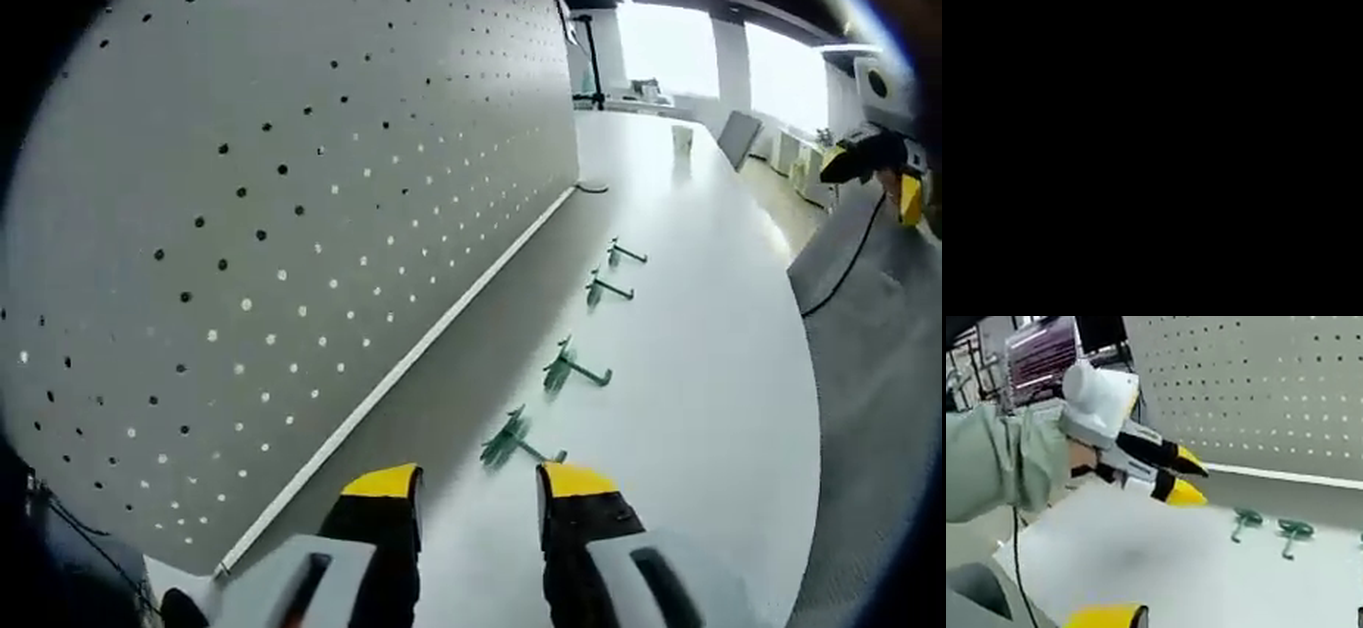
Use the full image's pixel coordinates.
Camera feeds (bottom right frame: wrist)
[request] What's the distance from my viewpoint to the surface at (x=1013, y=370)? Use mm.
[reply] Approximately 919 millimetres
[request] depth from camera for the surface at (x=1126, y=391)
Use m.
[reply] Approximately 0.318 metres
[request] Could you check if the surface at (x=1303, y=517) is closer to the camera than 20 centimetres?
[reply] No
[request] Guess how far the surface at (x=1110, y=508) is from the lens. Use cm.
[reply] Approximately 55.2 centimetres
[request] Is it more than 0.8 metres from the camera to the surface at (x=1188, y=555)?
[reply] No
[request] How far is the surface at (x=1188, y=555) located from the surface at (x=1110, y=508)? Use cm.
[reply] Approximately 19.7 centimetres
